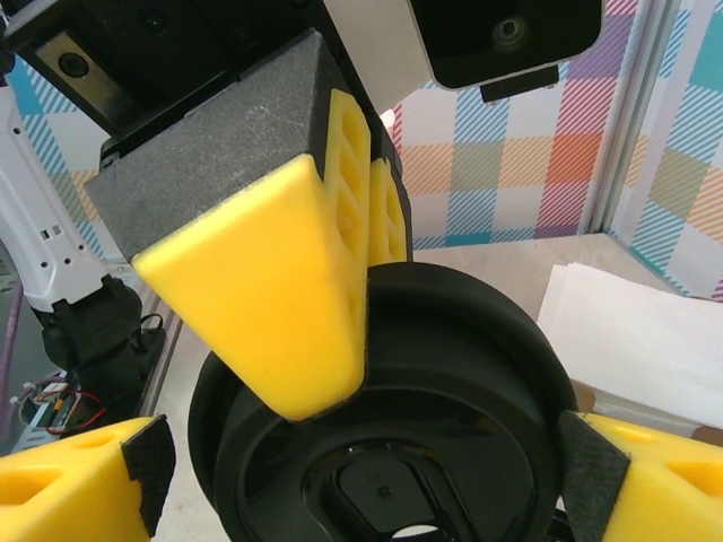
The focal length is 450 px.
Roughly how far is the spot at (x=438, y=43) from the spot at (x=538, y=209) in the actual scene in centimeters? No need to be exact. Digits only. 77
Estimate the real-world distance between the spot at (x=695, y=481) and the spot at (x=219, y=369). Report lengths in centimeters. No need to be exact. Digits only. 9
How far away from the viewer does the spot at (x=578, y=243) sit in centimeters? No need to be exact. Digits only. 76
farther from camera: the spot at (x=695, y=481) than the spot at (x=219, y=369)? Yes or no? no
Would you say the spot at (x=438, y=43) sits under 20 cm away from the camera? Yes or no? yes
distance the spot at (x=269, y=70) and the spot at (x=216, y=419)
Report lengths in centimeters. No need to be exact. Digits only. 7
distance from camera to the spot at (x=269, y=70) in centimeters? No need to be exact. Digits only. 8
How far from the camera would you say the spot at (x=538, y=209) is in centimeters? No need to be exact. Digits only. 82
